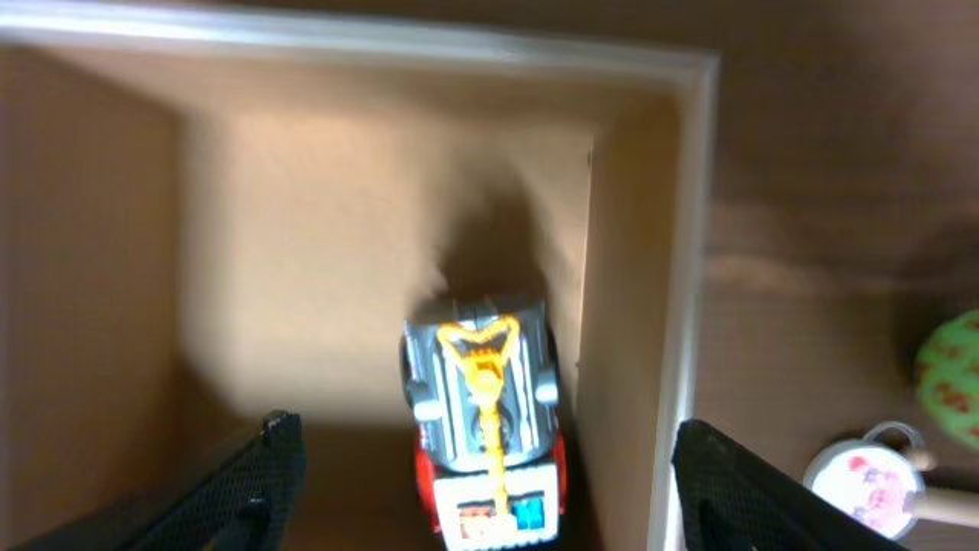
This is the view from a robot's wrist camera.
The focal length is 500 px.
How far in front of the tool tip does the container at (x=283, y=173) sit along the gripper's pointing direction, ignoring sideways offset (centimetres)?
About 14.3 cm.
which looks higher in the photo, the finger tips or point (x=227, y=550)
The finger tips.
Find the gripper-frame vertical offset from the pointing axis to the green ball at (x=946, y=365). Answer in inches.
Down: 2.0 in.
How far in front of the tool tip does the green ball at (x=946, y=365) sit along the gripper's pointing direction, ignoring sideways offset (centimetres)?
About 10.4 cm.
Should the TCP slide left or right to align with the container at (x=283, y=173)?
Left.
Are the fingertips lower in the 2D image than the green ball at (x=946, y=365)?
Yes.
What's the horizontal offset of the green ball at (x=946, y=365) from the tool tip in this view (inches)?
Right: 7.7 in.
